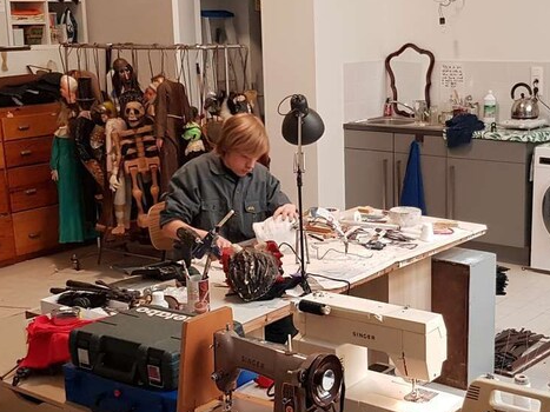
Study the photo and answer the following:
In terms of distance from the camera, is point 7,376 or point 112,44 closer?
point 7,376

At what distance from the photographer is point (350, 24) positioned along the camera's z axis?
250 inches

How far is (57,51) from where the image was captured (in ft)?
23.7

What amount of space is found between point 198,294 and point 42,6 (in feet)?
15.5

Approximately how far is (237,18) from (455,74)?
1.74 metres

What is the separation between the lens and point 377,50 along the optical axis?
6657 mm

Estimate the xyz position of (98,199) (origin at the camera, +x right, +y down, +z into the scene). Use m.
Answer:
(-1.17, -0.04, 6.28)

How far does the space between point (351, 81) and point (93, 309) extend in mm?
3741

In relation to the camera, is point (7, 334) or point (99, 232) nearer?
point (7, 334)

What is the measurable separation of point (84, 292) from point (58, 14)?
463cm

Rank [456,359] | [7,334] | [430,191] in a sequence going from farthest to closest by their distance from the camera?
[430,191] → [7,334] → [456,359]

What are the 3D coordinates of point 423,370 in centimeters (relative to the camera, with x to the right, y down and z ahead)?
(35, 39, 211)

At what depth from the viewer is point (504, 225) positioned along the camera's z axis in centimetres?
603

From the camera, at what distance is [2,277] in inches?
254

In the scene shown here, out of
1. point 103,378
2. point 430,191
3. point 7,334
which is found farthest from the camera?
point 430,191

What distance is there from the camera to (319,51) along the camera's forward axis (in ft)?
19.9

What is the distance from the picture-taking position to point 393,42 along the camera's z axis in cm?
678

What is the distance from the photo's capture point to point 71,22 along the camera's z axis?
7307mm

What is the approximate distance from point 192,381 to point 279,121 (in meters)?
4.22

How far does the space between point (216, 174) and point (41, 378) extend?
146 centimetres

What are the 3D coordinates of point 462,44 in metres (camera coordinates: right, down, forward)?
(1.37, -1.19, 6.59)

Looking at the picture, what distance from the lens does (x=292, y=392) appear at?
6.36ft
